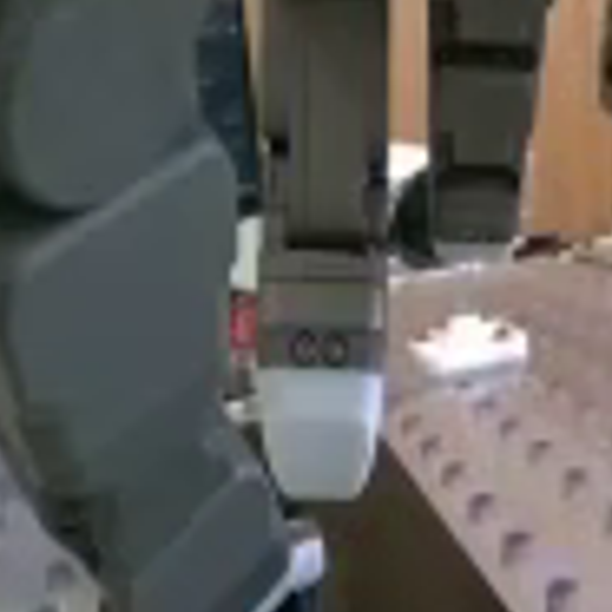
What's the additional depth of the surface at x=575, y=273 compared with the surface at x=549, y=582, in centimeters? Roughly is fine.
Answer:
Approx. 33 cm.
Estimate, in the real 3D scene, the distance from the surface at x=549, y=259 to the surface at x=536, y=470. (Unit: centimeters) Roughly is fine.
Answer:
Approx. 35 cm.
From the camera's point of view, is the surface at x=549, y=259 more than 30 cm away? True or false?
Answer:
True.
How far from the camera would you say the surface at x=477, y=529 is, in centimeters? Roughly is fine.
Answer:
Approx. 20 cm.
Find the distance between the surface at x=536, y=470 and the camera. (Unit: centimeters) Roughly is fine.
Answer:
Approx. 22 cm.
